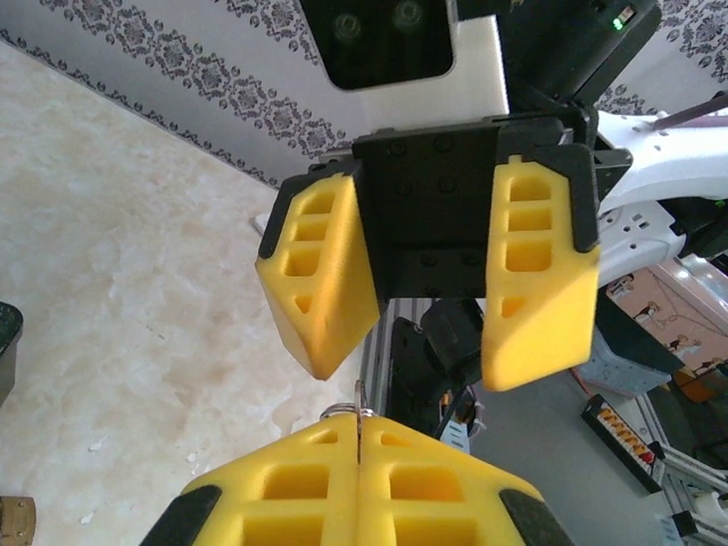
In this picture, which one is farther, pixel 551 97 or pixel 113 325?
pixel 113 325

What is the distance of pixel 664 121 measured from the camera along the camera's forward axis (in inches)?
12.29

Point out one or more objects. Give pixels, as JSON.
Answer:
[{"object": "key", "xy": [361, 400]}]

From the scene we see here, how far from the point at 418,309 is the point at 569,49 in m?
0.506

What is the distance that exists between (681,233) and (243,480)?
457mm

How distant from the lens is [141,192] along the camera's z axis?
541 mm

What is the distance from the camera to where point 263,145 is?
723 mm

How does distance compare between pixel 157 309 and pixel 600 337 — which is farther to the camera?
pixel 600 337

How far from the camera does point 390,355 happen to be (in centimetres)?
57.5

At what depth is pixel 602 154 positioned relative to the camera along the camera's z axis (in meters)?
0.276

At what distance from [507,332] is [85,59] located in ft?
2.624

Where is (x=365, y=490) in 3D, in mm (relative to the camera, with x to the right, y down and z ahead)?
(1, 30, 63)

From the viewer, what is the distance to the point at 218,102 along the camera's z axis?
0.688 m

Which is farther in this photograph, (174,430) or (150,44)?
(150,44)

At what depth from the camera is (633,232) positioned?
0.403 meters

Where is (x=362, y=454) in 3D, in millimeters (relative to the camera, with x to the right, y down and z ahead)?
(1, 29, 74)

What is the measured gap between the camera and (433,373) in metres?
0.501
